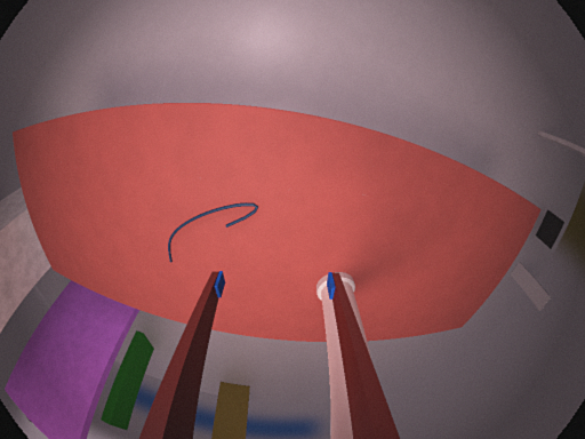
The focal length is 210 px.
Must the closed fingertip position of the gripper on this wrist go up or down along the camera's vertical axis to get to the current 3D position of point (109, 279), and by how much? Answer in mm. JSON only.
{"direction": "down", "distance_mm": 150}

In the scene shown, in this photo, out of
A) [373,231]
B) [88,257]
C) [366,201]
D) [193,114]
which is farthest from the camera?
[88,257]

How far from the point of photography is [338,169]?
0.344 metres

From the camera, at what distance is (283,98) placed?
835mm

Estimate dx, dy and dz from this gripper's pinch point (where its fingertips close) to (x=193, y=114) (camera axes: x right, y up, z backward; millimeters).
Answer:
(-148, 213, -142)

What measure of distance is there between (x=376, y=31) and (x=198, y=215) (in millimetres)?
1061

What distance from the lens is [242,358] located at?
1.986m

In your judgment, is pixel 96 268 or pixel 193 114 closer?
pixel 193 114

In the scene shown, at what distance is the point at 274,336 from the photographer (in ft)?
1.940

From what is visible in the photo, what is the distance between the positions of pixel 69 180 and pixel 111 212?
7.04 inches

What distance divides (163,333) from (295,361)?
4.891 feet

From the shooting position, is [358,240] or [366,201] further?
[358,240]

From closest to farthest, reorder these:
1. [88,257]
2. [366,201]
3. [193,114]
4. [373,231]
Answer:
[193,114], [366,201], [373,231], [88,257]

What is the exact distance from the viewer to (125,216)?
0.381 m

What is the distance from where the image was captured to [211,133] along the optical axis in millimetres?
310

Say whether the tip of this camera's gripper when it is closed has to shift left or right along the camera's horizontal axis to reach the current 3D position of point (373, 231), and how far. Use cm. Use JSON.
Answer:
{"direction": "right", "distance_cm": 17.3}

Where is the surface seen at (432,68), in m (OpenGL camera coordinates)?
(0.703, 0.761, -0.716)

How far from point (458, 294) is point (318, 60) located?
1071 millimetres

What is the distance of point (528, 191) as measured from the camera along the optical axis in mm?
1023

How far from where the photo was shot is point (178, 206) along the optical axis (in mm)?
372

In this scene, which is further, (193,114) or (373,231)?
(373,231)

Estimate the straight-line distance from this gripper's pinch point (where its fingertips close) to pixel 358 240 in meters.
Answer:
0.302

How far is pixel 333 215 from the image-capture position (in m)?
0.387

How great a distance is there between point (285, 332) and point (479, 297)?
75.9 centimetres

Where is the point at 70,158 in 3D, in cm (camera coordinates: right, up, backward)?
(-54.0, 14.8, -29.9)

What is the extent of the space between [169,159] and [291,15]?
871 mm

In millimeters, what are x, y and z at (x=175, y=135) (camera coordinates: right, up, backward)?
(-200, 143, -307)
